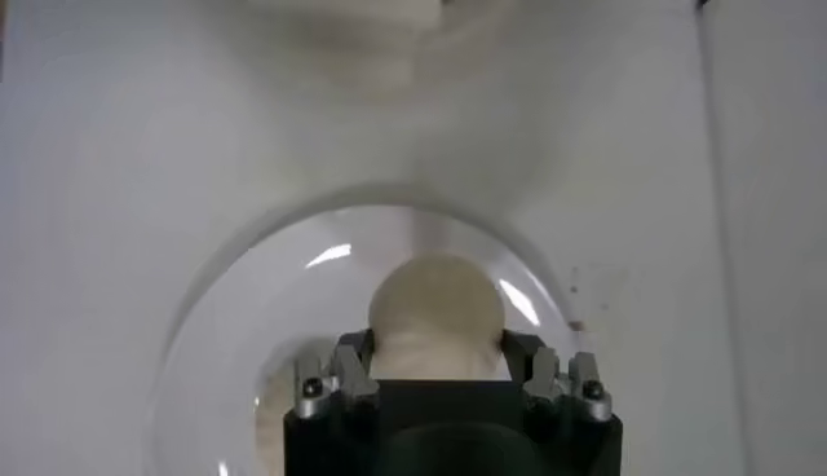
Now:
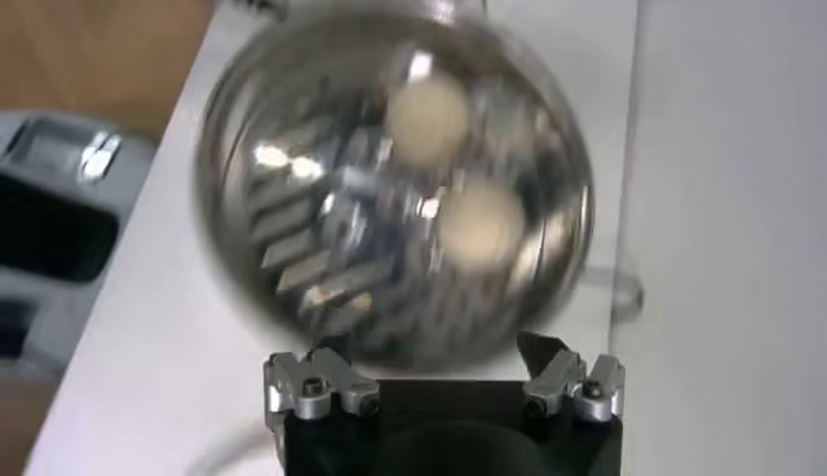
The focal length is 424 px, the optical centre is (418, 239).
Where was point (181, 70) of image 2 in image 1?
out of view
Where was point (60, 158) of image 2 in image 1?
out of view
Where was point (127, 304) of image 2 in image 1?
[42, 108]
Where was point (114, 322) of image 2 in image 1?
[32, 134]
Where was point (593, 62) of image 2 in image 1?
out of view
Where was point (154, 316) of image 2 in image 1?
[85, 116]
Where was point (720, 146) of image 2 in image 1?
out of view
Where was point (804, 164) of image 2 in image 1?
out of view
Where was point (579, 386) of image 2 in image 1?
on the gripper
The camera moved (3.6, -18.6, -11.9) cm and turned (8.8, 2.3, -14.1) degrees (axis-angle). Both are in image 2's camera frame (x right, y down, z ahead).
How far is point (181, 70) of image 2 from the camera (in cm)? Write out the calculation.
Match in image 1: out of view, so can't triangulate
Depth ≈ 124.9 cm
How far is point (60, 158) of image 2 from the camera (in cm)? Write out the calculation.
Match in image 1: out of view, so can't triangulate
Depth ≈ 99.2 cm
